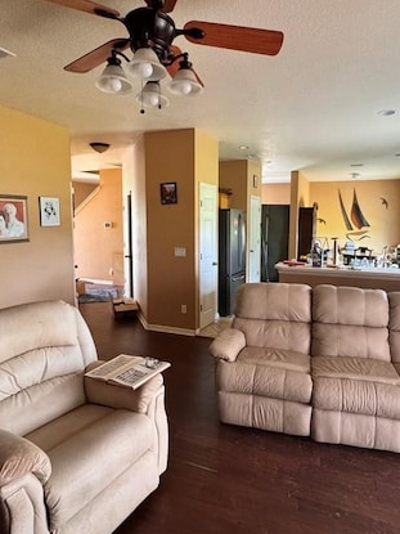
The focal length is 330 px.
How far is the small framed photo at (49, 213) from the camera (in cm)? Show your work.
Edge pixels: (49, 196), (49, 227)
Real size ≈ 36.2 cm
Size in pixels = 227 - 196 = 31 px
Distance from the camera = focal length · real size / size in pixels = 330 · 36.2 / 31 = 385.4 cm
